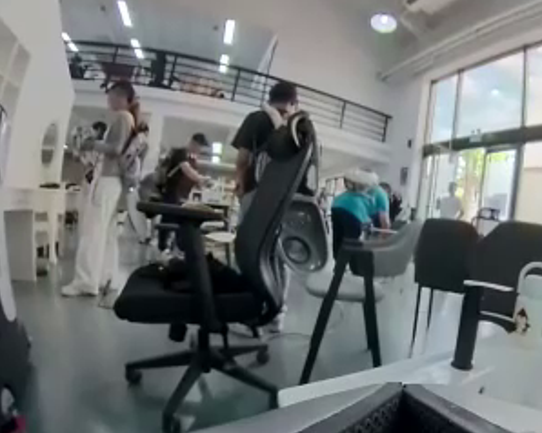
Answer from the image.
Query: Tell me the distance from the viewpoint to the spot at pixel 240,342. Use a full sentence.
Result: The camera is separated from the spot at pixel 240,342 by 1295 millimetres.
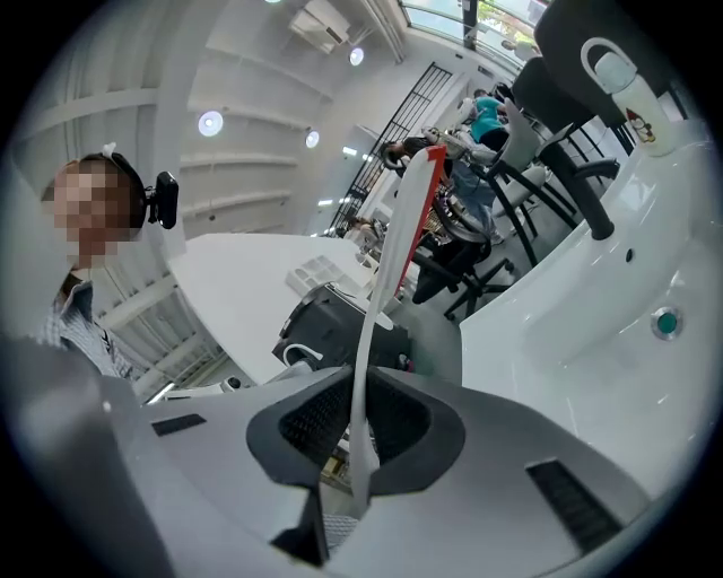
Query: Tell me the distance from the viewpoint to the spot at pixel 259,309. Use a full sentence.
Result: The camera is separated from the spot at pixel 259,309 by 2082 millimetres.
